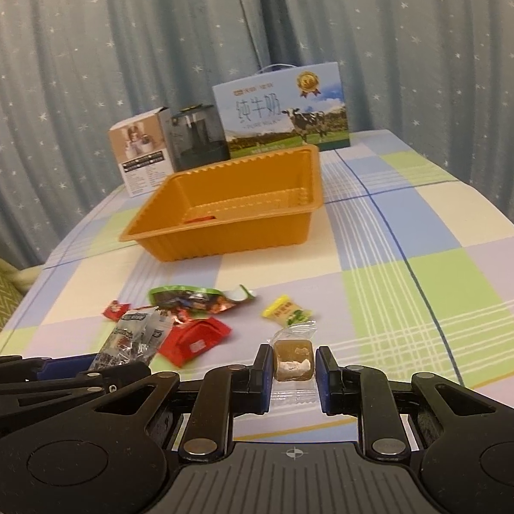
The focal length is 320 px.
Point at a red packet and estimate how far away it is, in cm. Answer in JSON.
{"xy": [190, 339], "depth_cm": 27.8}
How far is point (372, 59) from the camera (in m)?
0.717
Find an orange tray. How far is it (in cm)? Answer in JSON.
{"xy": [257, 201], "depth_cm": 52.2}
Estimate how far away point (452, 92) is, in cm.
77.9
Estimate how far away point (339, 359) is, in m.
0.260
